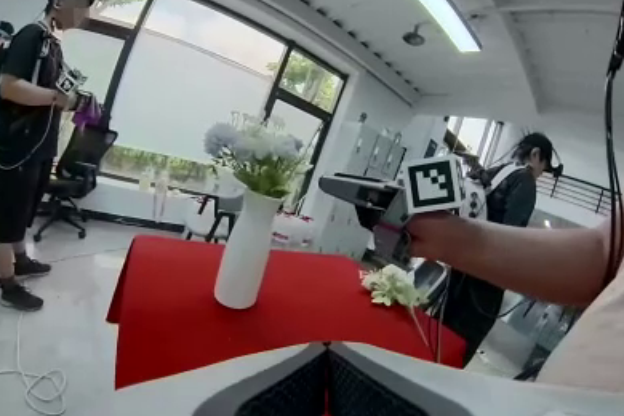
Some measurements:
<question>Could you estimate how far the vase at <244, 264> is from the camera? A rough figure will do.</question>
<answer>The camera is 44 centimetres from the vase at <244, 264>.</answer>
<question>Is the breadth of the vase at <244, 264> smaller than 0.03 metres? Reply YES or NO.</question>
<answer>NO.</answer>
